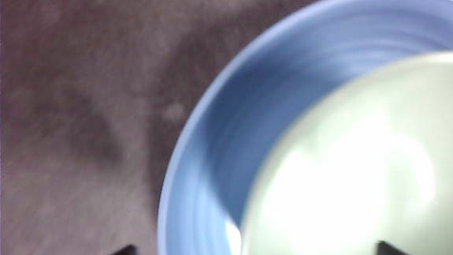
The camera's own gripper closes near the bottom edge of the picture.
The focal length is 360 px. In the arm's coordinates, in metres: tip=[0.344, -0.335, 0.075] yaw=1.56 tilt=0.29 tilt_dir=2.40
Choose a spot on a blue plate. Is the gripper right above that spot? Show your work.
Blue plate: at (356, 31)
Where the gripper would land: (257, 246)
Gap right in the image: about 0.047 m
Gap up in the image: about 0.081 m
Image right, in the arm's axes = (cos(yaw), sin(yaw)) = (cos(1.56), sin(1.56)) = (0.011, 1.000)
Image up, in the arm's axes = (-sin(yaw), cos(yaw)) = (-1.000, 0.011)
Move = gap right * image right + gap up * image up = 0.047 * (0.011, 1.000) + 0.081 * (-1.000, 0.011) = (-0.080, 0.048) m
Goal = tip + move = (0.344, -0.335) + (-0.080, 0.048) = (0.264, -0.287) m
Distance to move = sqrt((-0.080)^2 + 0.048^2) = 0.093 m
Lined up (within 0.02 m)? 0.093 >= 0.02, so no
